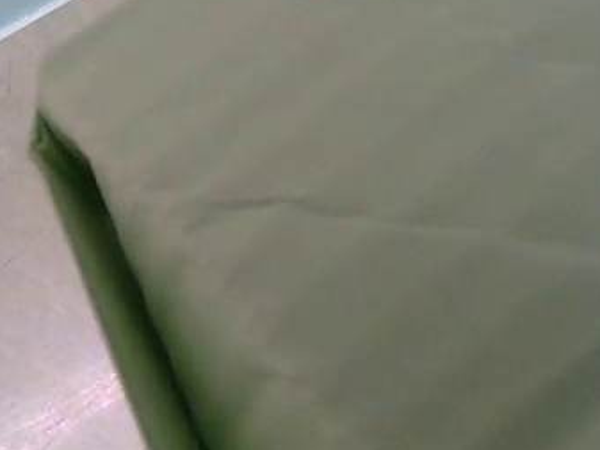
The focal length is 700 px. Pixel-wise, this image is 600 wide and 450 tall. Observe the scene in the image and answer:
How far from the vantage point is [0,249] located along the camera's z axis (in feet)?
0.650

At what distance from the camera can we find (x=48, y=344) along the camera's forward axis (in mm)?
212

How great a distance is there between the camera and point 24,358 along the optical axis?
209mm

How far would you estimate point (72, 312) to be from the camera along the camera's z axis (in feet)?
0.699

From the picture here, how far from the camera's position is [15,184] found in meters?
0.196

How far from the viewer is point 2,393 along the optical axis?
20.8 cm

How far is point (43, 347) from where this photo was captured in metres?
0.211
